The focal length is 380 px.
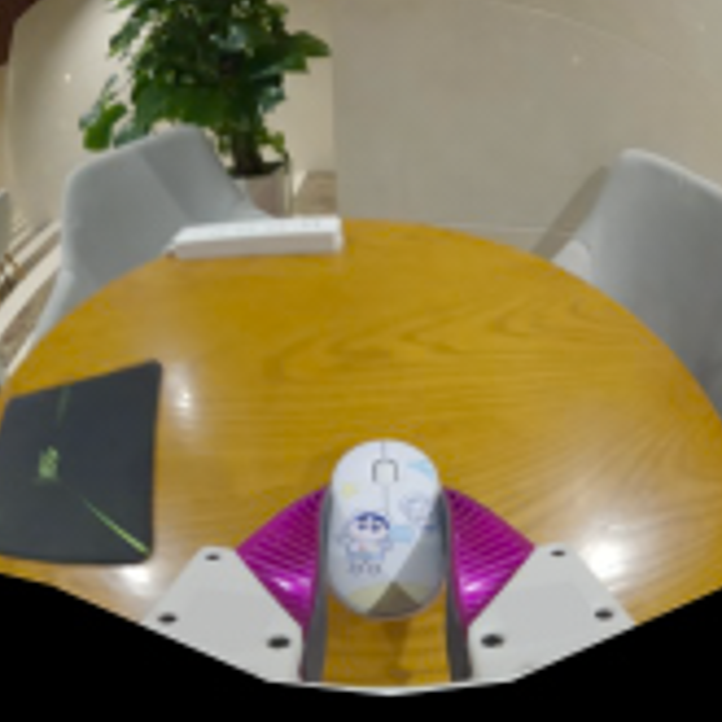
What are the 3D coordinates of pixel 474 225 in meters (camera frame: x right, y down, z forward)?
(0.298, -0.360, 0.942)

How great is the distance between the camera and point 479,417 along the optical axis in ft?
0.91

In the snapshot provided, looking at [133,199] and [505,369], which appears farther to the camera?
[133,199]

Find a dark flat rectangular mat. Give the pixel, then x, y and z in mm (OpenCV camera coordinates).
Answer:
(76,461), at (-246, 87, 249)

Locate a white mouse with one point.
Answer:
(382, 518)

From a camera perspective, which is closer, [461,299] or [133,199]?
[461,299]

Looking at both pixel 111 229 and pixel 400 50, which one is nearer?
pixel 400 50

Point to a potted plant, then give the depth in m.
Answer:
(216, 45), 0.918 m

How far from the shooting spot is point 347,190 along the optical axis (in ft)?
2.89

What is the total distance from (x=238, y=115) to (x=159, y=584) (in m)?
1.33

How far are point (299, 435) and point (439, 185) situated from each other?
0.81m

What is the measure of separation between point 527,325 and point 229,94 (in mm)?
1391

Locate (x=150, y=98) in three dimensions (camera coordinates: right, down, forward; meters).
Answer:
(-0.728, -0.859, 0.892)

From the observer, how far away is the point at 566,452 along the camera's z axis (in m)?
0.25

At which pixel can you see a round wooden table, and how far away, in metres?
[382, 321], 0.366 metres

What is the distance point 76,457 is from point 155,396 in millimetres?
98

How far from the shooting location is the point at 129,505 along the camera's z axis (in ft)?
0.74

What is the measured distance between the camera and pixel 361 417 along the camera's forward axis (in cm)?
28.5

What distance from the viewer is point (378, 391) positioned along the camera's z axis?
302 mm

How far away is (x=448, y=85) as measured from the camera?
68.7 centimetres

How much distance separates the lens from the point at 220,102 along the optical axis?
109.3 centimetres
